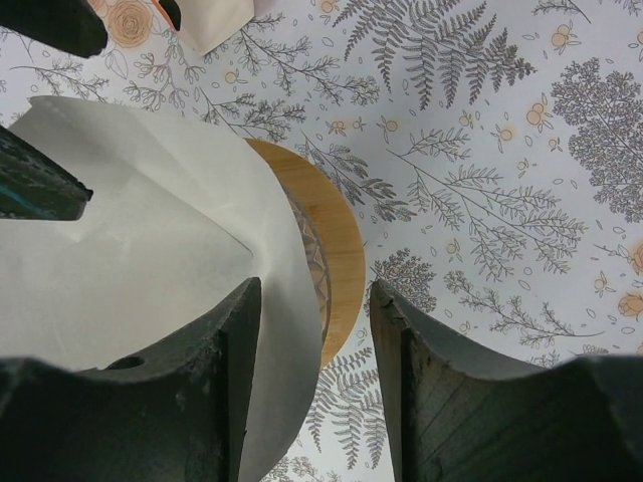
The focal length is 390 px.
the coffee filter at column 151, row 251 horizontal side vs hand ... left
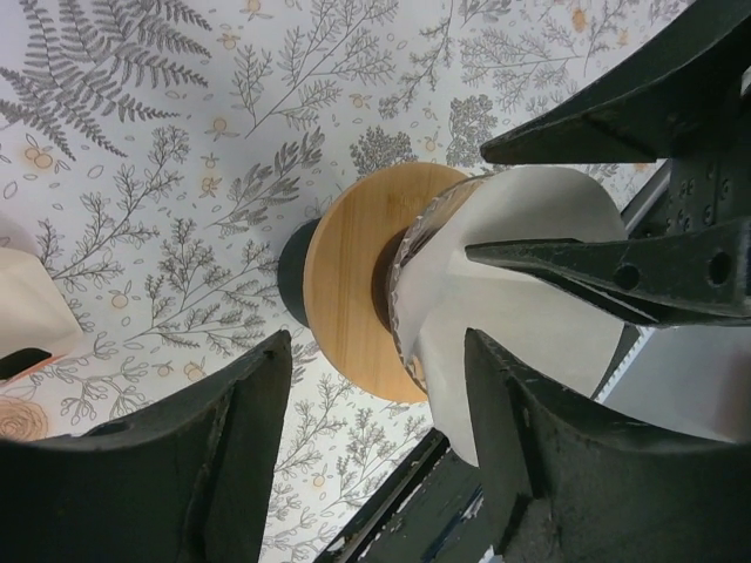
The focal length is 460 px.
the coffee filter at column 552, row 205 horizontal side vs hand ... right
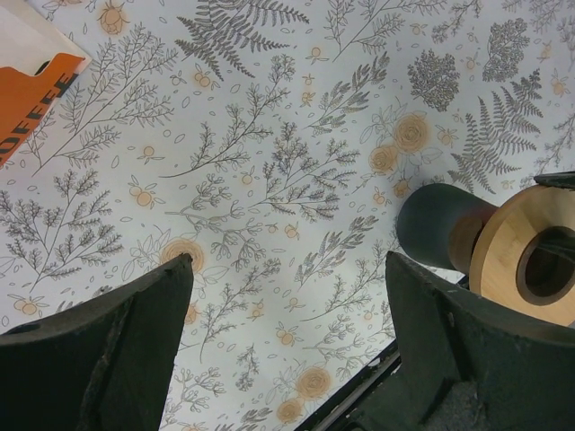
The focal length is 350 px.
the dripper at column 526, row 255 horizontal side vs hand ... right
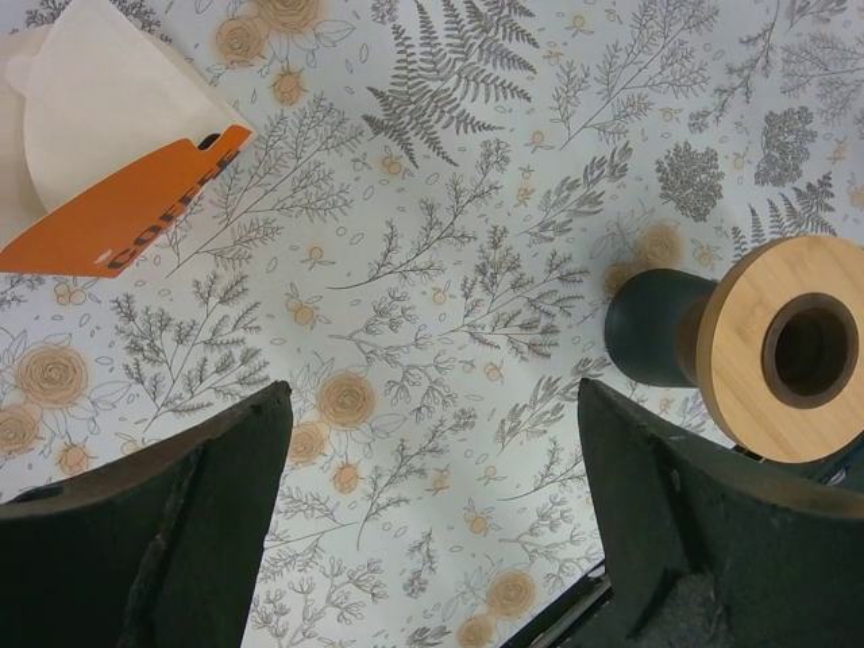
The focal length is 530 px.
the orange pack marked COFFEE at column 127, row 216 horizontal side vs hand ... left
